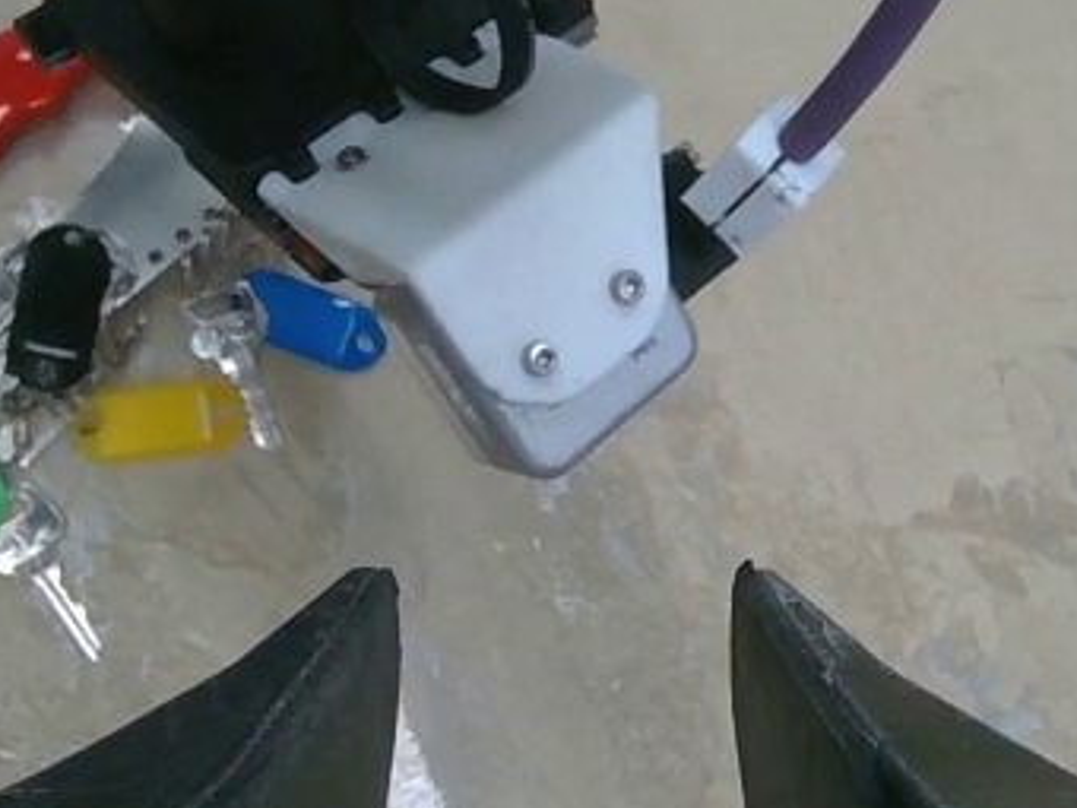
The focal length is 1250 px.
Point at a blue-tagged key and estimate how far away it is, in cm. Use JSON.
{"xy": [318, 327], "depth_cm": 38.1}
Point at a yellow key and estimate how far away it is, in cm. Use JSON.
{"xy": [150, 423], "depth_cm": 36.0}
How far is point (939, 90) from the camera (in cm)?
48.7
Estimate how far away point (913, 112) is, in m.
0.48
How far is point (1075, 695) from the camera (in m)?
0.45
